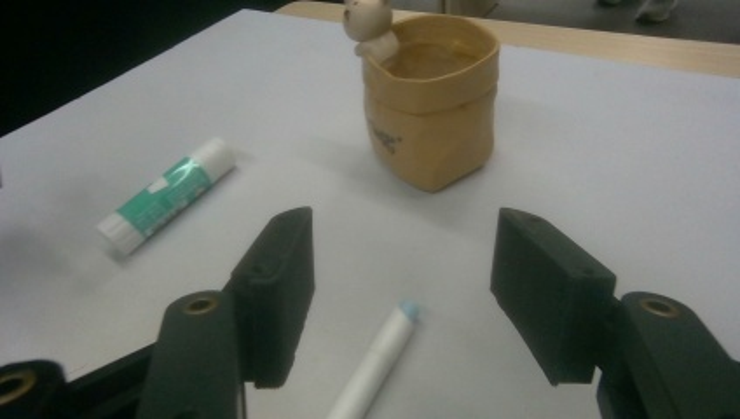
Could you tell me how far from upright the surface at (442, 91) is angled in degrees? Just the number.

2

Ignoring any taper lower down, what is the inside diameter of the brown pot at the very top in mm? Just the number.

65

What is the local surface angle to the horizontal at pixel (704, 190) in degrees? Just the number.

0

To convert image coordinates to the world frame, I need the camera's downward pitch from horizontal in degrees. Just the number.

47

